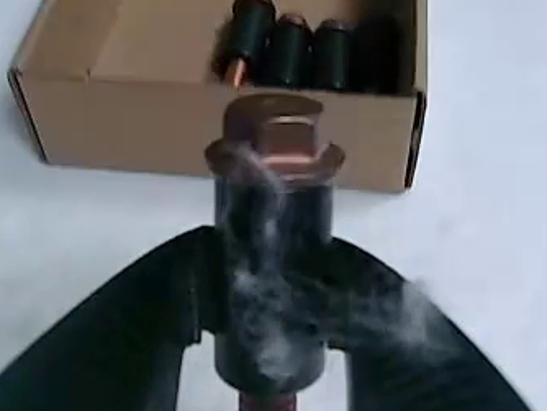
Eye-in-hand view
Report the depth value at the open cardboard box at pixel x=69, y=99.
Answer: 10.9 inches
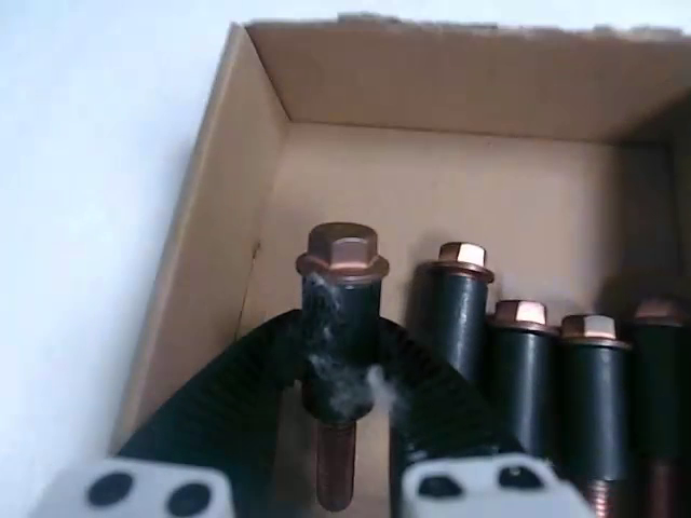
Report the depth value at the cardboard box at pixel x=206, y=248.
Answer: 5.8 inches
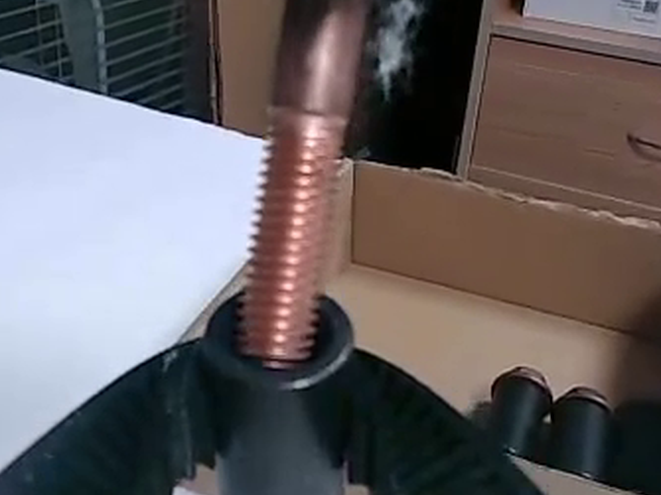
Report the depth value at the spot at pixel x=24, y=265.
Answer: 15.4 inches
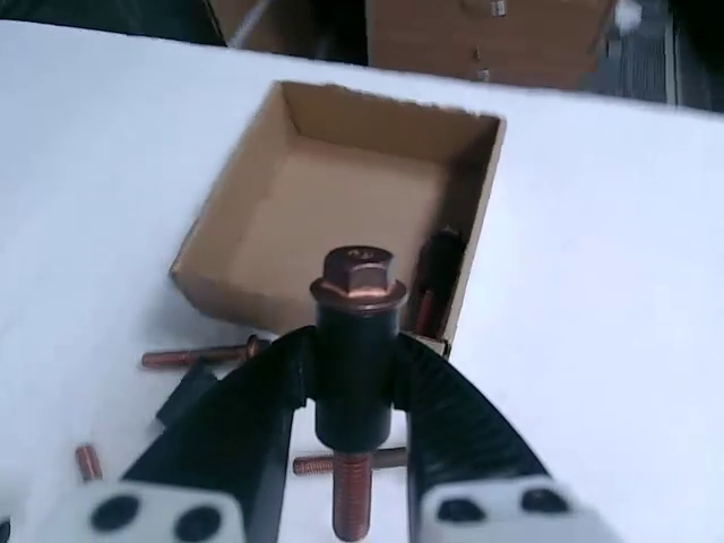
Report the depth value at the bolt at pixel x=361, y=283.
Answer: 4.4 inches
